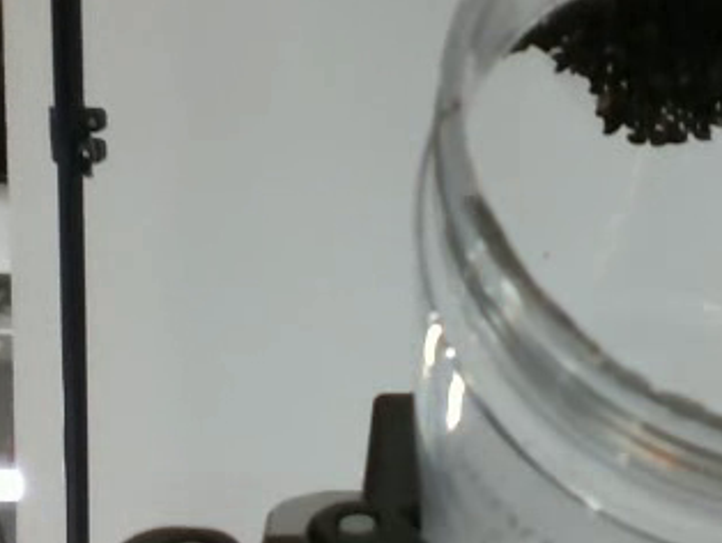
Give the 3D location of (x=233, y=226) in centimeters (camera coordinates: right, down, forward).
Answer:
(-9.4, -3.3, 102.6)

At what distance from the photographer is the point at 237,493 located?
108.8cm

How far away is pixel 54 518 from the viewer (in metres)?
1.09

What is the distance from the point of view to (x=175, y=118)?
1.00 m

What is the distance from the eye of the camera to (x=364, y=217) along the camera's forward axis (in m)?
1.02

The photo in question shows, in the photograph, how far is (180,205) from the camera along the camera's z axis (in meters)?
1.02

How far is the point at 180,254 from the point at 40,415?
0.17 m

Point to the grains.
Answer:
(711, 47)

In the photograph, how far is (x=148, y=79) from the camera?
99.7 centimetres

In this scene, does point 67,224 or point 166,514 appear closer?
point 67,224

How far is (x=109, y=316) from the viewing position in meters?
1.05

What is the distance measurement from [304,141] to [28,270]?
22.7 centimetres

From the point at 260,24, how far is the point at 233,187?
120 mm

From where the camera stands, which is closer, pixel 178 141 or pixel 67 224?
pixel 67 224

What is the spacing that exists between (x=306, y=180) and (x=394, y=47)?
0.12m

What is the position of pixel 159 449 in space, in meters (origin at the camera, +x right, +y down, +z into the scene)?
(-0.155, 0.138, 1.080)

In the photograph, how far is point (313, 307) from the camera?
1041 mm
